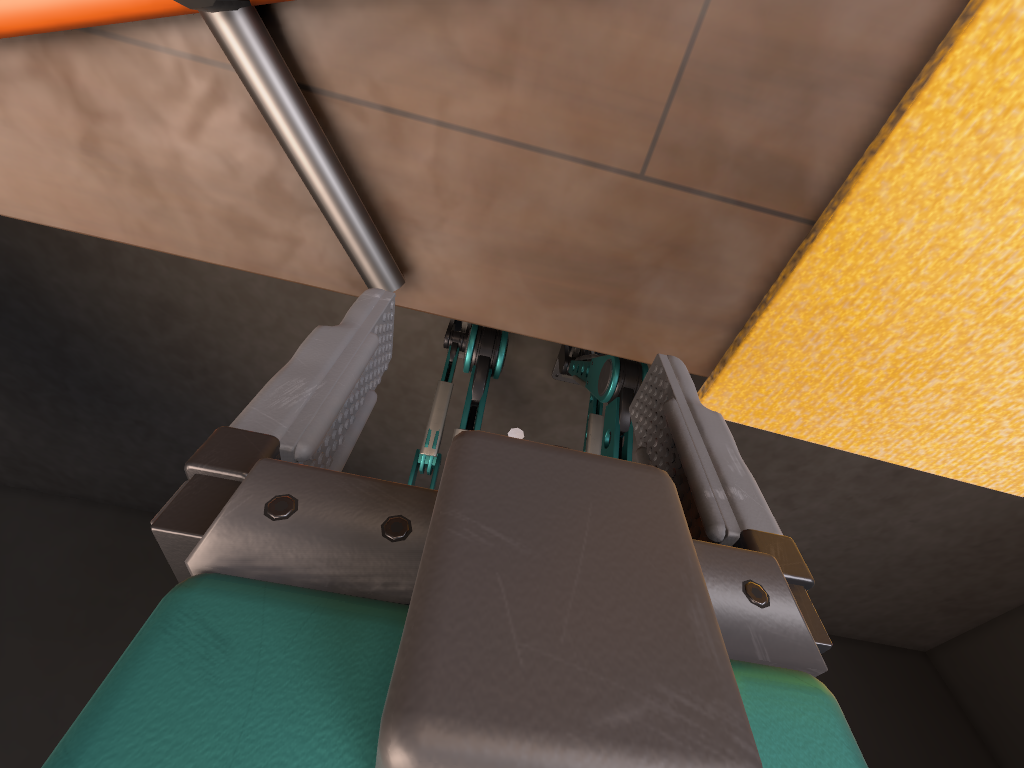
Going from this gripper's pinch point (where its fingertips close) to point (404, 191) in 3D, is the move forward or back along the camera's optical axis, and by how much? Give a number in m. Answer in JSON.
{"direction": "forward", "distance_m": 0.055}

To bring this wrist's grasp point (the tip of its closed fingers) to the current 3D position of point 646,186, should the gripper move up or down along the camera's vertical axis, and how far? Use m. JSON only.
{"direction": "up", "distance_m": 0.085}

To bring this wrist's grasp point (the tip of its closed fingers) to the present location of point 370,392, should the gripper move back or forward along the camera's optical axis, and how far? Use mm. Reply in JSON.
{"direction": "back", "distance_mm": 21}

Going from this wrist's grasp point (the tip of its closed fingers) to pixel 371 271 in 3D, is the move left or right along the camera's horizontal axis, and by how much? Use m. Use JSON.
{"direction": "left", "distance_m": 0.076}

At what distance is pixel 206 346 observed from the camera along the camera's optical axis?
114.9 centimetres

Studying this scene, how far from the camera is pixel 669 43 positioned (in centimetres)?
17.2

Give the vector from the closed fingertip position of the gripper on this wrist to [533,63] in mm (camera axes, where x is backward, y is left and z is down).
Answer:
(-21, -6, -125)

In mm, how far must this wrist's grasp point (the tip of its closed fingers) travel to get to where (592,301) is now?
101

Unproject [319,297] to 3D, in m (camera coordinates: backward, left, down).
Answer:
(-1.037, 0.473, -0.213)

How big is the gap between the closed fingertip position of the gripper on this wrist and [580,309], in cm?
10.0

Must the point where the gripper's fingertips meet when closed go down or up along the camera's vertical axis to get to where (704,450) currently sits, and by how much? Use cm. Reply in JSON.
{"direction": "down", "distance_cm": 2.9}

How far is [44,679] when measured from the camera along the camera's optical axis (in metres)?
1.217

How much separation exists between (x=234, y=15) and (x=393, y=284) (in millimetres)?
117

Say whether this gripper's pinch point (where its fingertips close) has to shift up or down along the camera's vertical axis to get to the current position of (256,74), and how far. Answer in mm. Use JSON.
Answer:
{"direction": "up", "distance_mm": 114}

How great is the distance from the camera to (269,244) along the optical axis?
9.21 inches

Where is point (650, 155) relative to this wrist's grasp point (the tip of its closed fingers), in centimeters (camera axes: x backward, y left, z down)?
(-3.8, -6.1, -9.5)

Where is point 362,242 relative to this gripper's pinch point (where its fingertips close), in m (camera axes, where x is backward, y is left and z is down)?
(-0.053, 0.078, -0.060)

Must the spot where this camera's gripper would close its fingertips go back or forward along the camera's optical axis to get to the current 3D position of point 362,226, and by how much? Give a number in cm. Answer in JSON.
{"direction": "forward", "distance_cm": 5.0}
